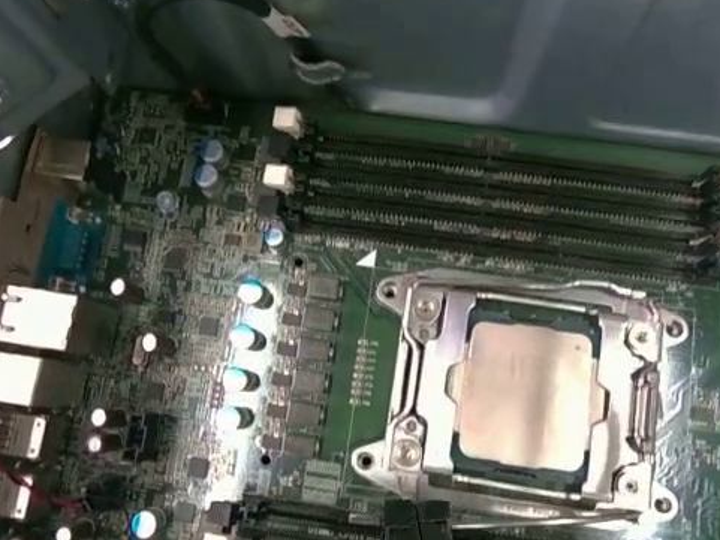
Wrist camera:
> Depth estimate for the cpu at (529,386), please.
18.2 cm
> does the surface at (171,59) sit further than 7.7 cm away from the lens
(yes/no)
Yes
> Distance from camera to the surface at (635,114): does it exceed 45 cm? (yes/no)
No
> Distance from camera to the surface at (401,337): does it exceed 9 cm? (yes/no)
Yes
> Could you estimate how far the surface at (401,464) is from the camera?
18.2 cm
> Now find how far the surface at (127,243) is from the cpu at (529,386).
14.3 cm
